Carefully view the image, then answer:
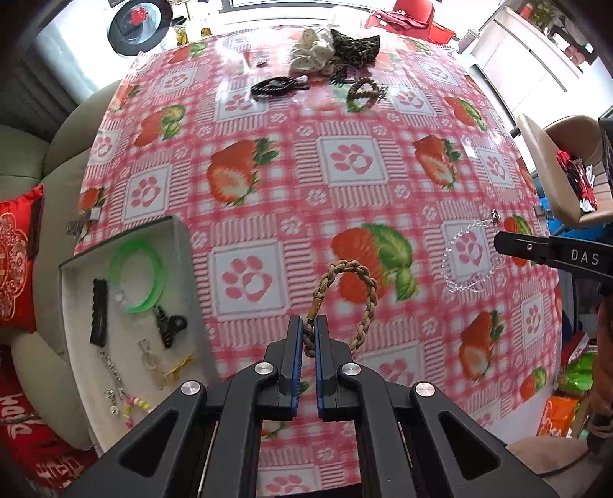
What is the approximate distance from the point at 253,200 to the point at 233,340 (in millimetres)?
143

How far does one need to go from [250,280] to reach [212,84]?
32.3 cm

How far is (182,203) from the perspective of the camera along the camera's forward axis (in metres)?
0.235

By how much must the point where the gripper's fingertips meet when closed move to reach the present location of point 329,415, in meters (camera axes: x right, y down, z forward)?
(0.007, 0.017, -0.063)

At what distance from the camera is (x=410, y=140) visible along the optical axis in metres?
0.267

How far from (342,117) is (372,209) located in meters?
0.140

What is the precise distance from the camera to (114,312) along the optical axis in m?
0.200

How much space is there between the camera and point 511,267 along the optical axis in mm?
239

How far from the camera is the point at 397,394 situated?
7.0 cm

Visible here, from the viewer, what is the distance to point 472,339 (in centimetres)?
21.9

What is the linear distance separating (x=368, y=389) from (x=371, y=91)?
35.0 centimetres

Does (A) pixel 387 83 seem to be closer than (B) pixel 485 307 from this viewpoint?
No

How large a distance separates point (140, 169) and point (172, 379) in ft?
0.871

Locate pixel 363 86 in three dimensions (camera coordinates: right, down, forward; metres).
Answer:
(0.083, -0.268, 0.282)

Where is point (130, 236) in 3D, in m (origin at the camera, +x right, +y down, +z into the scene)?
(-0.189, -0.027, 0.198)

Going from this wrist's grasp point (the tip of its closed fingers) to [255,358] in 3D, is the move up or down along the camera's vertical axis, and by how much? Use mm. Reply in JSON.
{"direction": "down", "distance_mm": 57}

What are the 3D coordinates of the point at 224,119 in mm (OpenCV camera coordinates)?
(-113, -190, 260)

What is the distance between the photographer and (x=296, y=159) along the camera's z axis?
25.0cm

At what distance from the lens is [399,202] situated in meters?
0.246

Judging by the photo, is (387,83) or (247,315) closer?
(247,315)

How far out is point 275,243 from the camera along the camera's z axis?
0.229 m

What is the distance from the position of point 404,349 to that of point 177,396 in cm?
21.4

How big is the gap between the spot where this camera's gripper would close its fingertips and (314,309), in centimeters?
0.9

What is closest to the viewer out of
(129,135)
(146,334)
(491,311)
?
(146,334)

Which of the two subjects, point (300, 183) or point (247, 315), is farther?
point (300, 183)

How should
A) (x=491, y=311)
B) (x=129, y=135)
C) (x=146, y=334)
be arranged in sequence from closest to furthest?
(x=146, y=334)
(x=491, y=311)
(x=129, y=135)

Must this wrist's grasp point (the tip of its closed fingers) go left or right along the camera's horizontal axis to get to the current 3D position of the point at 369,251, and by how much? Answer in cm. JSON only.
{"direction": "right", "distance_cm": 6.1}
